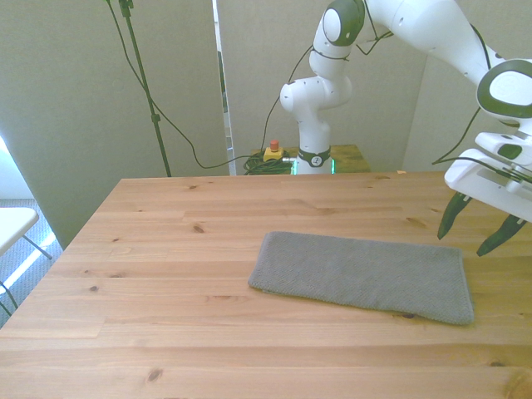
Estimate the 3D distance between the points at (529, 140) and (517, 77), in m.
0.10
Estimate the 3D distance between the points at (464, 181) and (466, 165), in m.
0.03
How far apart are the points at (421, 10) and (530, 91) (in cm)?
24.8
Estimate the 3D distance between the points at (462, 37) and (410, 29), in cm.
10.4
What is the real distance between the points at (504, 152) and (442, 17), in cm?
28.5
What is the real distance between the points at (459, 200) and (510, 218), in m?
0.10
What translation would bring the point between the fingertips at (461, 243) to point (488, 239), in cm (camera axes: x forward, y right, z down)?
-0.7, 4.7, -0.7
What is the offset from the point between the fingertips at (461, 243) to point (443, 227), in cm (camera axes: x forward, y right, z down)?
-1.1, -4.1, -3.1
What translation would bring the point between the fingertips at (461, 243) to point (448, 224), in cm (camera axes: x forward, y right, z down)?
-2.4, -3.9, -3.9
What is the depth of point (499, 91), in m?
0.53
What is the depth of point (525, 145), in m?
0.51
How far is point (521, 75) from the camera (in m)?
0.50
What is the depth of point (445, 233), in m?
0.61
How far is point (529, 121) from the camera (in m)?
0.51
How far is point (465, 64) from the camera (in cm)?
66.3
